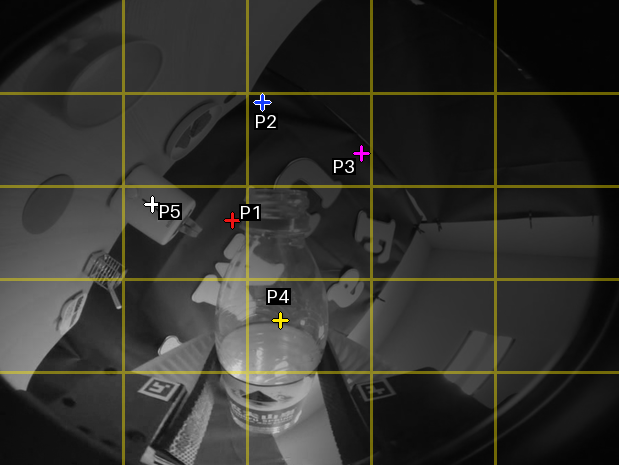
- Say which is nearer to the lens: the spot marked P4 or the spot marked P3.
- The spot marked P4
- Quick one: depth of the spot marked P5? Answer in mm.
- 344 mm
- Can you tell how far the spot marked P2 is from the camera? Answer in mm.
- 764 mm
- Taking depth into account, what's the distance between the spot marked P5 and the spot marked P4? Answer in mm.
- 391 mm
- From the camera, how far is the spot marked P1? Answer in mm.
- 774 mm
